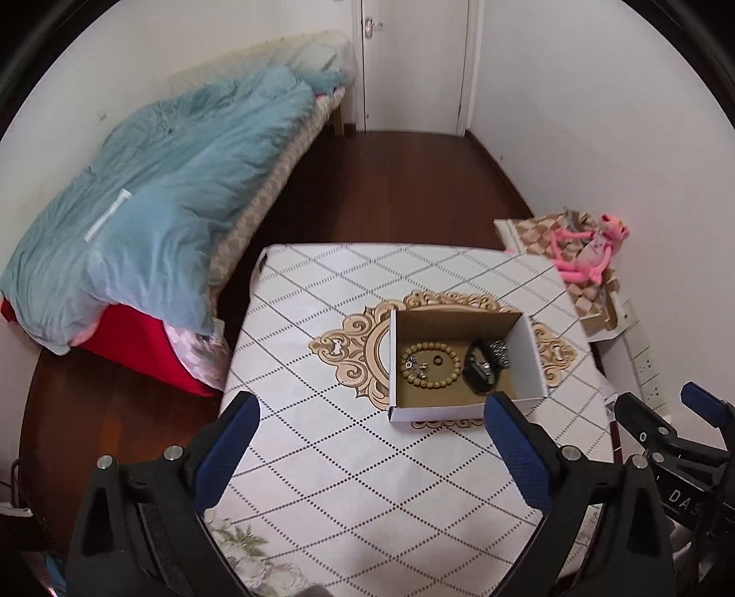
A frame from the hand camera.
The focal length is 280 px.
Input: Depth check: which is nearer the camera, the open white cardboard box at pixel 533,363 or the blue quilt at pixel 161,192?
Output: The open white cardboard box
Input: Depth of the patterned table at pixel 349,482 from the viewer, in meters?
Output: 0.283 meters
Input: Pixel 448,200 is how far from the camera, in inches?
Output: 54.5 inches
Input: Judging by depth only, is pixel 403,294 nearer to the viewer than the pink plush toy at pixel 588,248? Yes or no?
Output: Yes
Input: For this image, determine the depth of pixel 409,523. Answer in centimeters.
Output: 25.2 centimeters
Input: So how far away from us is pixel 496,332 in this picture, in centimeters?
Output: 36.7 centimeters
